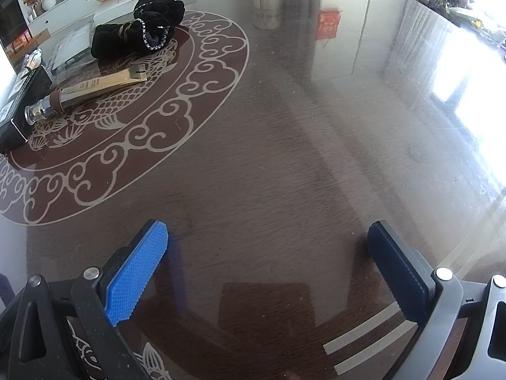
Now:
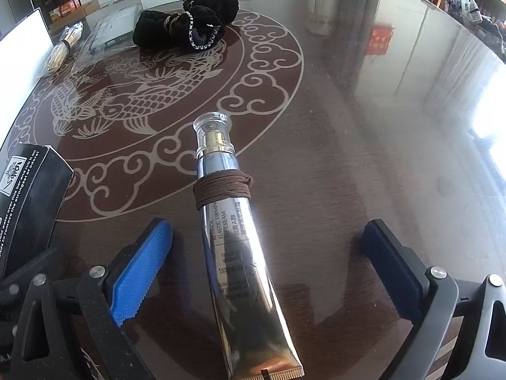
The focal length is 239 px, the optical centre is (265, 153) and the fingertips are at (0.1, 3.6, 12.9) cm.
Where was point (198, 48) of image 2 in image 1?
[153, 49]
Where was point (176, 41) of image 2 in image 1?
[132, 46]
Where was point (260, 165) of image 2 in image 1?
[221, 131]
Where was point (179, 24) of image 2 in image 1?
[133, 30]
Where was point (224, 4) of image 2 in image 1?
[171, 7]
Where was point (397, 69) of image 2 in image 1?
[350, 48]
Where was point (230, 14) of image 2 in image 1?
[178, 15]
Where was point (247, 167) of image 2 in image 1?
[210, 134]
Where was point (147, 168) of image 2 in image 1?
[122, 155]
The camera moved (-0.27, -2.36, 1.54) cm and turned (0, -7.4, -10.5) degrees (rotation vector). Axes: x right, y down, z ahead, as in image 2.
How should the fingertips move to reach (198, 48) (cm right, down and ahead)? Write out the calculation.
Match in image 1: (153, 49)
Lens distortion: too large to triangulate
Depth ≈ 19.7 cm
Right of the camera ≈ -6.1 cm
Down from the camera ≈ -9.6 cm
From the fingertips = (right, down, depth) - fingertips = (-6.1, -9.6, 19.7) - (0.1, 3.6, 12.9) = (-6.2, -13.2, 6.8) cm
Would the fingertips close on that exact spot? no
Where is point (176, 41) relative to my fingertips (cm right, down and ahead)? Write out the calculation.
Match in image 1: (132, 46)
Lens distortion: too large to triangulate
Depth ≈ 20.3 cm
Right of the camera ≈ -8.6 cm
Down from the camera ≈ -10.9 cm
From the fingertips = (right, down, depth) - fingertips = (-8.6, -10.9, 20.3) - (0.1, 3.6, 12.9) = (-8.7, -14.5, 7.4) cm
Would the fingertips close on that exact spot? no
